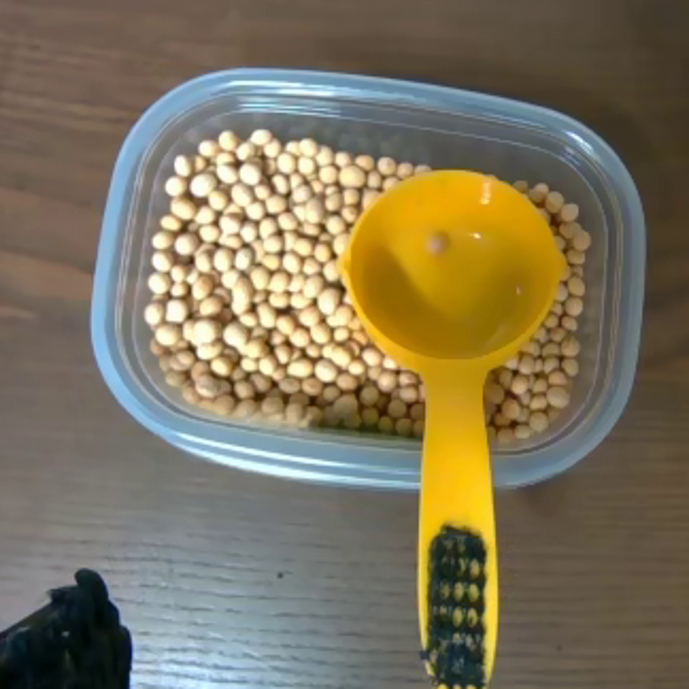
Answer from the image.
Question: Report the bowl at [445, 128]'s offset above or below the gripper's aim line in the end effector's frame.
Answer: Up 0.050 metres.

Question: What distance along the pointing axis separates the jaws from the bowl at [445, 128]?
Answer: 0.164 metres.

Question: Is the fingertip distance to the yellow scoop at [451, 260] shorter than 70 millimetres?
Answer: No.

